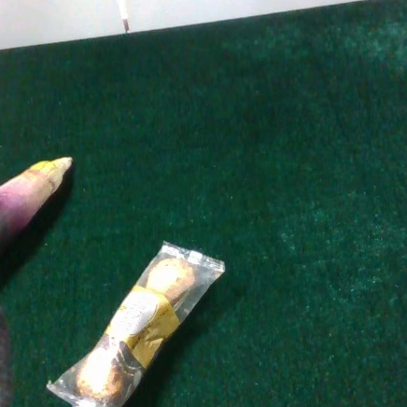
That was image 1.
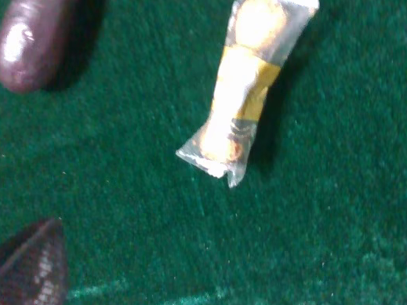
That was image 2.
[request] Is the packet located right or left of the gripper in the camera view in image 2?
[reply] Right
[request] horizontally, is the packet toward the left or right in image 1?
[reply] Left
